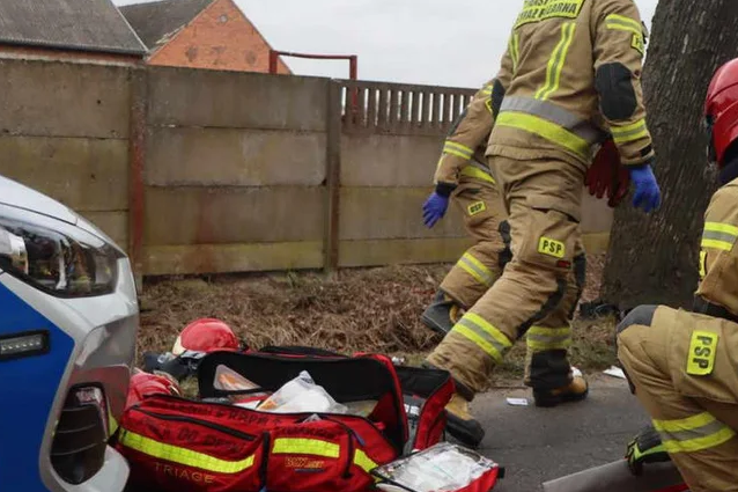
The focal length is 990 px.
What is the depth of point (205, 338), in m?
4.65
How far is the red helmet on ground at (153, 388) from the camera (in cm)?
368.2
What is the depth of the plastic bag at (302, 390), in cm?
348.0
